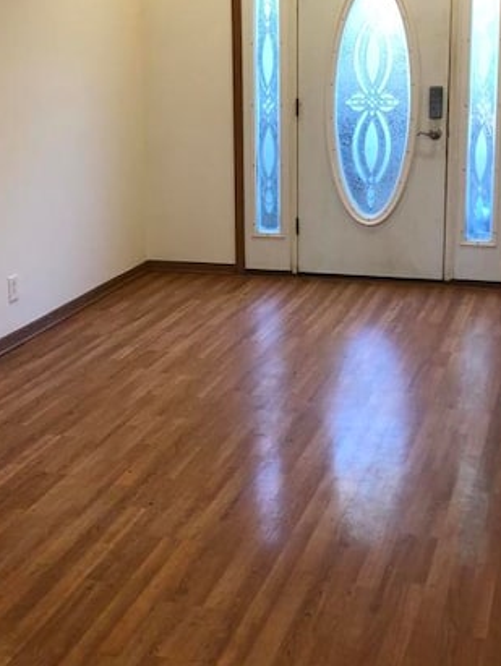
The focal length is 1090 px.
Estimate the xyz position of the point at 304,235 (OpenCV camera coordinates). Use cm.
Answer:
(32, -59, 652)

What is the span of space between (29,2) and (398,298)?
8.32ft

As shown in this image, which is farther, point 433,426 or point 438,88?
point 438,88

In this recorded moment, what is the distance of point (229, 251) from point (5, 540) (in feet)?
11.8

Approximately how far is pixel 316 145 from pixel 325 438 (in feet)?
8.84

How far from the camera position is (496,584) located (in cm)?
307

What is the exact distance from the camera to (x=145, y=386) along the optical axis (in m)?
4.69

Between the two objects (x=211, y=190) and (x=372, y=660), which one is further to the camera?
(x=211, y=190)

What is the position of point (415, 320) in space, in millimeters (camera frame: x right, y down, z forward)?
(849, -71, 5654)

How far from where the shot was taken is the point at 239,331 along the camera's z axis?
217 inches

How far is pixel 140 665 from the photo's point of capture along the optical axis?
8.85 ft

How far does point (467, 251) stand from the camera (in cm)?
627

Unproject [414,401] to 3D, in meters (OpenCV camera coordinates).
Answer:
(0.66, 0.27, 4.48)

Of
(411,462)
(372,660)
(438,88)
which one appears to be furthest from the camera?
(438,88)

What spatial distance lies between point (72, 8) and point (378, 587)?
3660mm

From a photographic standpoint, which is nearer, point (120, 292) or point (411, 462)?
point (411, 462)

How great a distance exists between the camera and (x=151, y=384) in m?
4.71

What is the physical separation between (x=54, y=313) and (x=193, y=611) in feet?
9.68

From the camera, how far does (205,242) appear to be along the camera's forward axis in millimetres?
6694

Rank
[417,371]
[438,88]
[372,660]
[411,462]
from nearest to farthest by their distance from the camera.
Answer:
[372,660]
[411,462]
[417,371]
[438,88]

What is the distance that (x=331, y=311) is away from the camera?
5844mm

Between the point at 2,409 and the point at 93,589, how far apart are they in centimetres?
154

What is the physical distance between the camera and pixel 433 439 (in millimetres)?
4081
